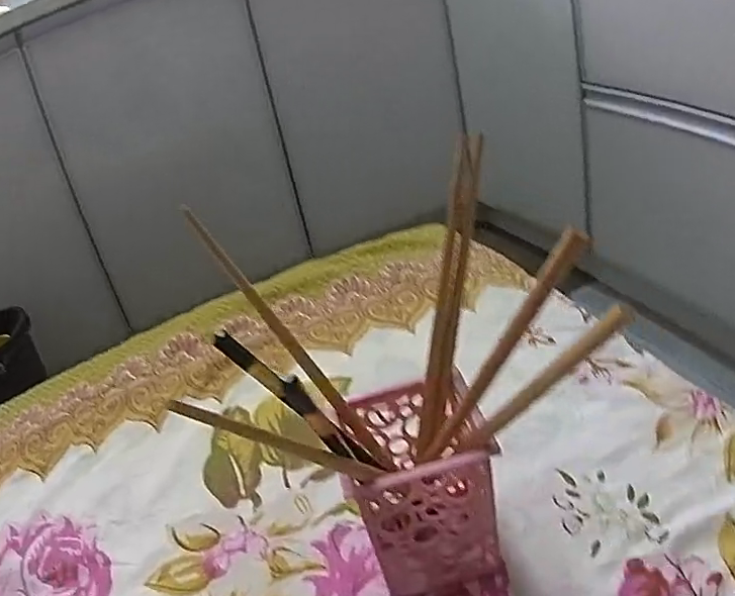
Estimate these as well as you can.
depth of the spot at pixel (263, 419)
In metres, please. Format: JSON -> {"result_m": 0.500}
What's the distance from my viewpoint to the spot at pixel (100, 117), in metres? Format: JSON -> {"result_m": 1.022}
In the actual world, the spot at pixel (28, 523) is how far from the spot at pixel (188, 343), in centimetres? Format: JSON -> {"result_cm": 24.4}
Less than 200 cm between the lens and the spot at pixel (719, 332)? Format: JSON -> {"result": true}
